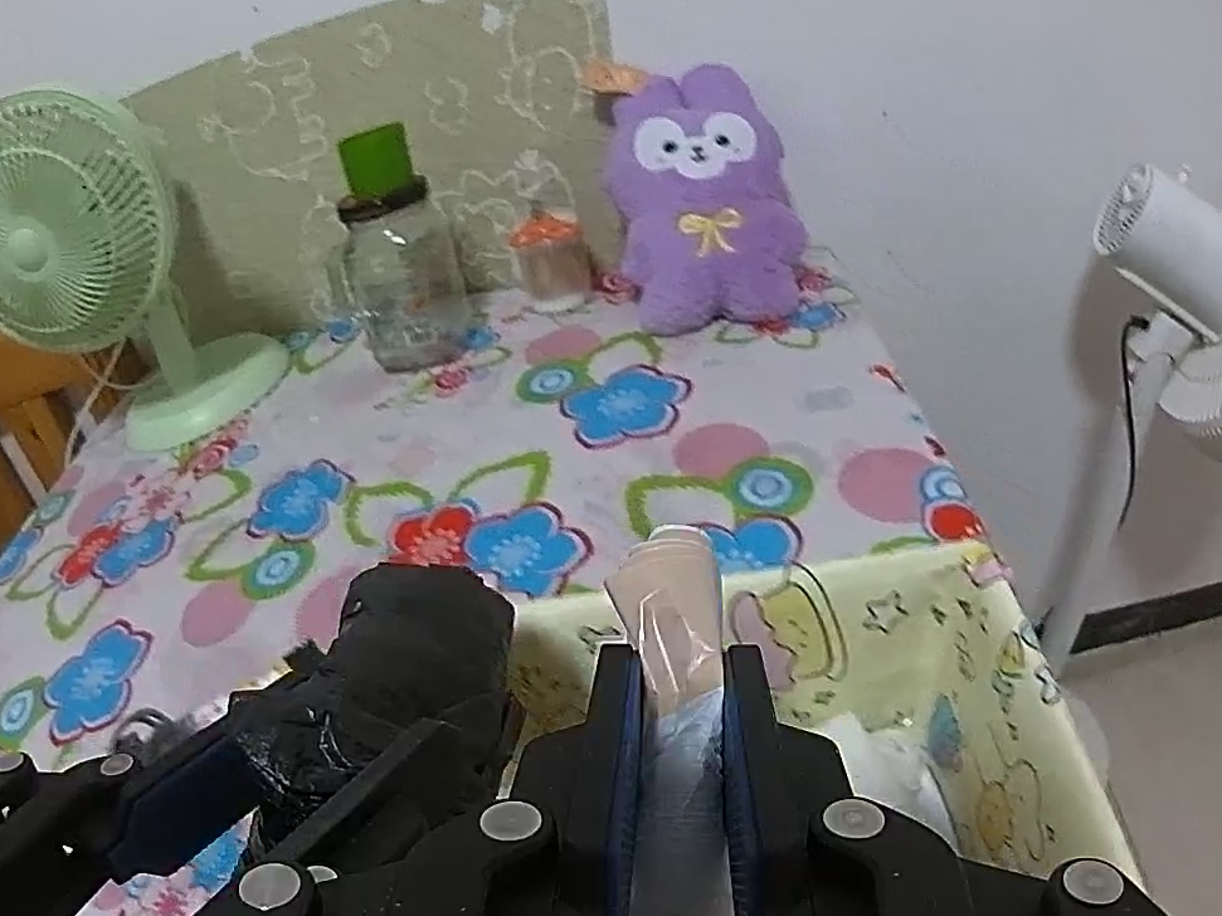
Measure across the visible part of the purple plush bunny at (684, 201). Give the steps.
Actual size: about 12.4 cm
Edges: (622, 213), (783, 184)
Size in pixels = sqrt((783 - 622)^2 + (213 - 184)^2) = 164 px
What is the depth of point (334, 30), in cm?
53.8
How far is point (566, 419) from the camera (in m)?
0.493
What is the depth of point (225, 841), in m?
0.265
